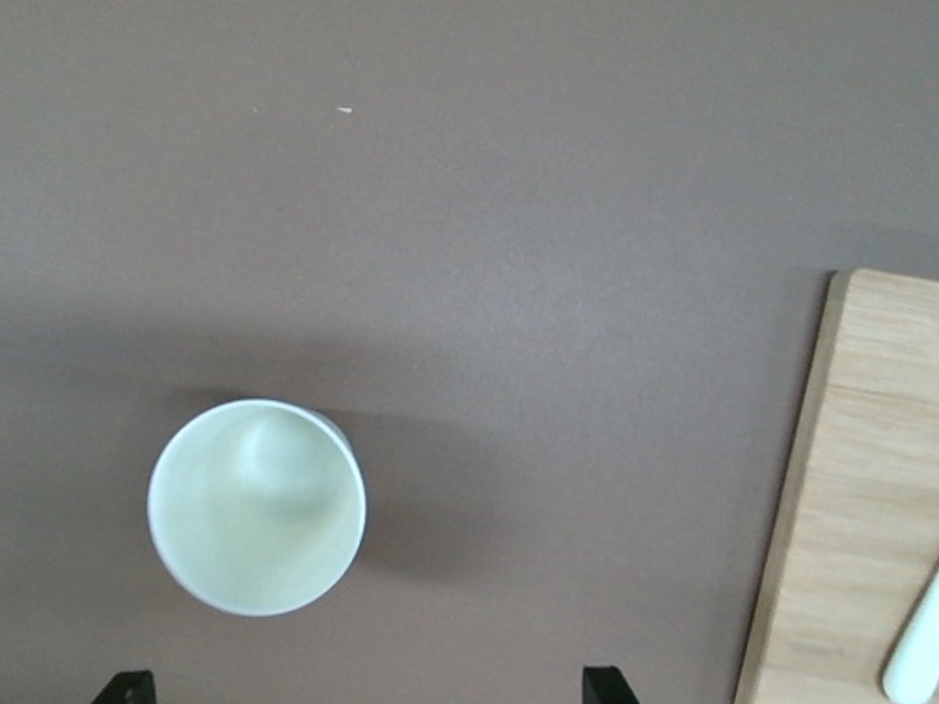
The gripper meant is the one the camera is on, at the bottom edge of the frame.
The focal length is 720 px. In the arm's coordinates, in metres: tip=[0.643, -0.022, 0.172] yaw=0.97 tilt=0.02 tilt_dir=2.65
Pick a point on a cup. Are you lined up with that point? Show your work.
Cup: at (256, 496)
Spot straight below the gripper: (389, 513)
Offset right in the picture ≈ -0.059 m
Offset up in the picture ≈ 0.009 m
Picture right, in the arm's axes = (cos(yaw), sin(yaw)) = (cos(0.97), sin(0.97)) = (0.565, 0.825)
Picture up, in the arm's axes = (-sin(yaw), cos(yaw)) = (-0.825, 0.565)
Move = offset right × picture right + offset up × picture up = -0.059 × (0.565, 0.825) + 0.009 × (-0.825, 0.565) = (-0.041, -0.044) m
New position = tip + move = (0.643, -0.022) + (-0.041, -0.044) = (0.602, -0.066) m
Length of the move = √((-0.041)² + (-0.044)²) = 0.060 m
Lined up (within 0.02 m)? 0.060 ≥ 0.02, so no
